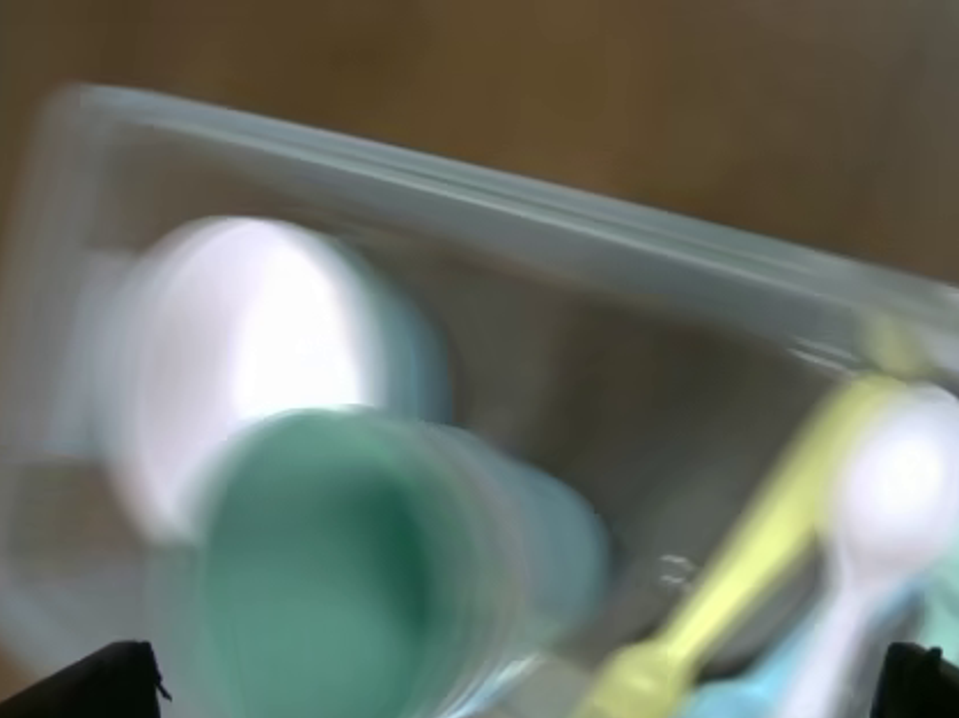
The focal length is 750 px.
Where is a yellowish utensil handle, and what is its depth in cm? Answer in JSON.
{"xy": [767, 540], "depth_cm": 22.5}
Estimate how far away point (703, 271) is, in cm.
24.2
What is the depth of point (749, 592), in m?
0.231
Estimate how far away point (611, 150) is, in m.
0.257
